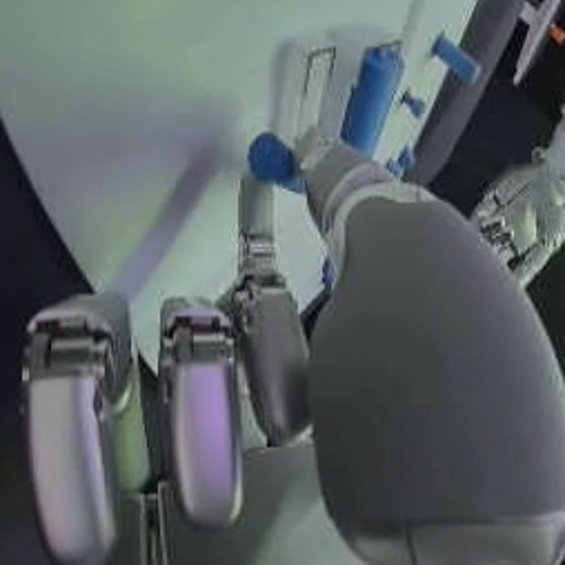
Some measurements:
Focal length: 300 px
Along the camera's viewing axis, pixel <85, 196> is 0.099 metres out.
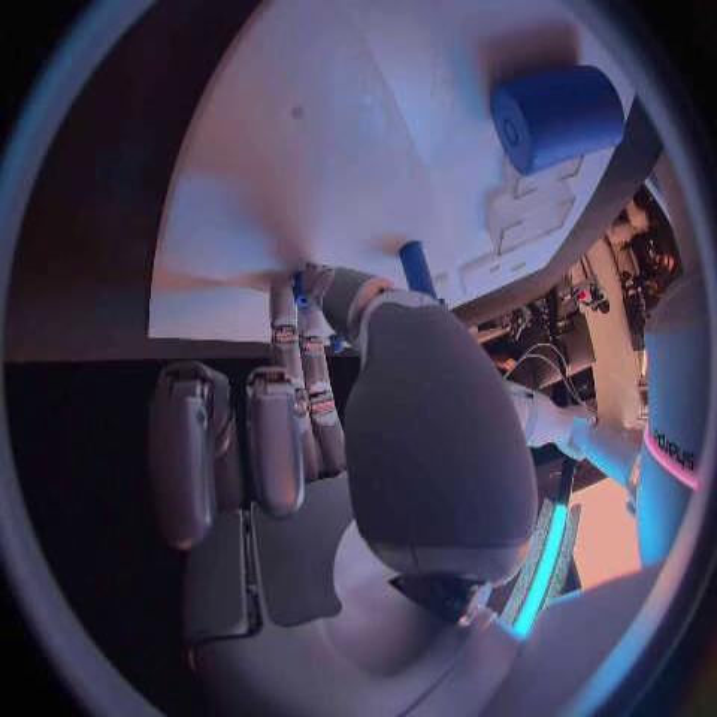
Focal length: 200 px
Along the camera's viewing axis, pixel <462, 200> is 0.102 metres out.
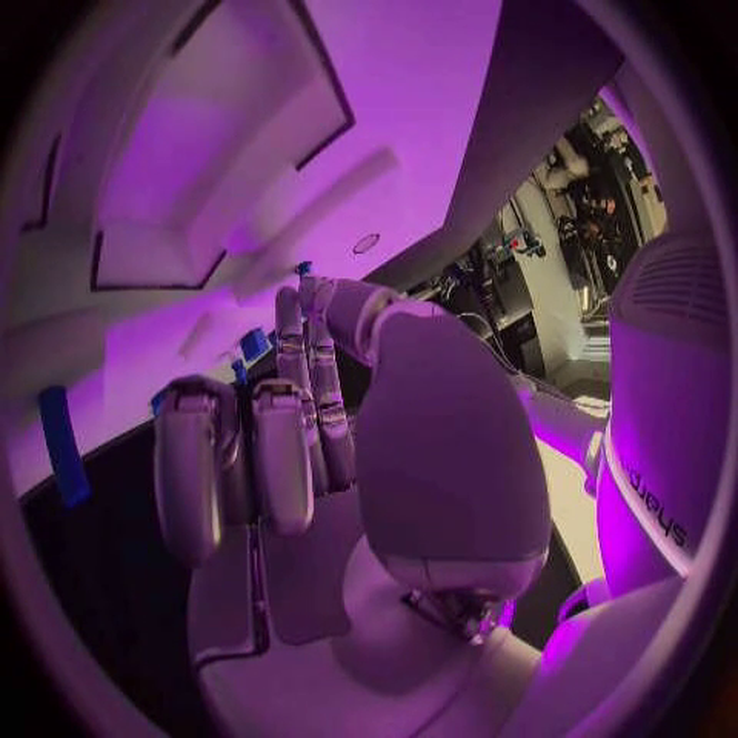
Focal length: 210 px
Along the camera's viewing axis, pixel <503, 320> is 1.210 metres out.
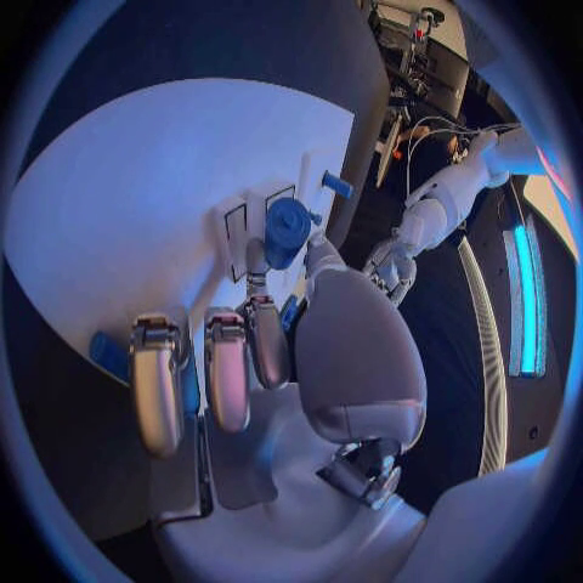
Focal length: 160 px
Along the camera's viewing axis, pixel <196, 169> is 0.076 metres out.
